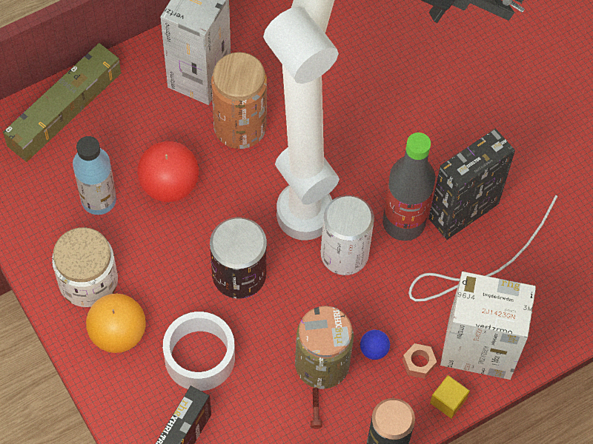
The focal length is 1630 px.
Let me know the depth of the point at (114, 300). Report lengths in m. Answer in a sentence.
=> It's about 2.12 meters away.
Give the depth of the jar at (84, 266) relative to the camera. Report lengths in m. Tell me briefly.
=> Looks like 2.11 meters.
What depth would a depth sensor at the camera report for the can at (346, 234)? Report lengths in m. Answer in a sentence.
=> The depth is 2.11 meters.
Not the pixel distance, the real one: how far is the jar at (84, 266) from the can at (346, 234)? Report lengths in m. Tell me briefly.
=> About 0.34 meters, straight-line.
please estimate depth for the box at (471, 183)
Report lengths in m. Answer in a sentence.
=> It's about 2.11 meters away.
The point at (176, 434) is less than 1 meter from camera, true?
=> no
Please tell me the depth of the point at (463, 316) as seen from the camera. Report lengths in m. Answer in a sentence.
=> That's 2.02 meters.
